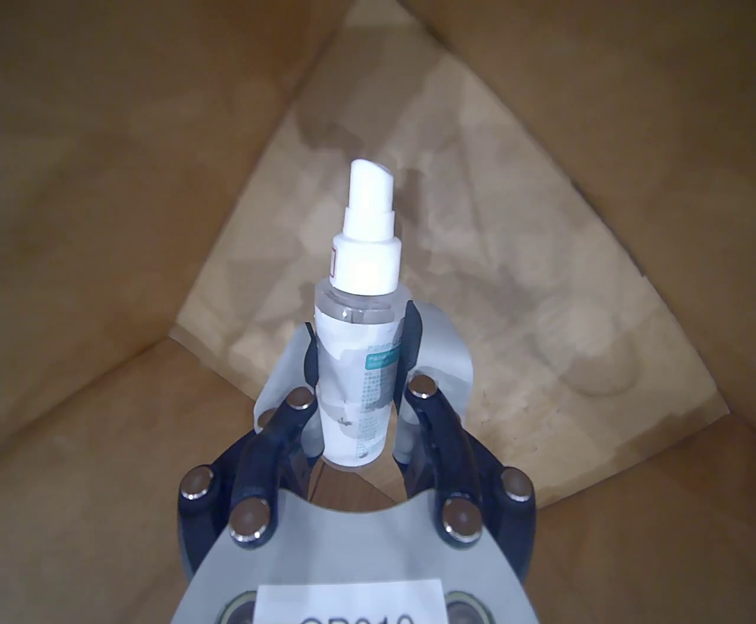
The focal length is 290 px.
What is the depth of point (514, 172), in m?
0.124
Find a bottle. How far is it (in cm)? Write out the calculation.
Location: (361, 302)
Opposite edges: (315, 306), (402, 321)
Span in pixels = sqrt((402 - 315)^2 + (321 - 306)^2) = 88 px
True span ≈ 3.1 cm
Distance = focal length * true span / span in pixels = 290 * 3.1 / 88 = 10.2 cm
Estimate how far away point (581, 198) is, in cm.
12.3
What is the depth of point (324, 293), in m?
0.102
